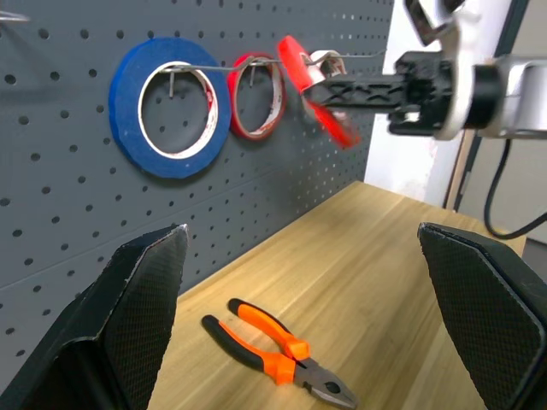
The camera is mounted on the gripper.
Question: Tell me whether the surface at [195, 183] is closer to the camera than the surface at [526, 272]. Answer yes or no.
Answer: no

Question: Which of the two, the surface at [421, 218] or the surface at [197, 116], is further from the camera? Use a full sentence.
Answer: When the surface at [421, 218] and the surface at [197, 116] are compared by camera distance, the farther is the surface at [421, 218].

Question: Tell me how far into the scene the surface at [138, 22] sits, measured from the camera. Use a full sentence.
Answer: The surface at [138, 22] lies at roughly 24.3 cm from the camera.

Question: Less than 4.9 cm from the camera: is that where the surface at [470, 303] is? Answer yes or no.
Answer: no

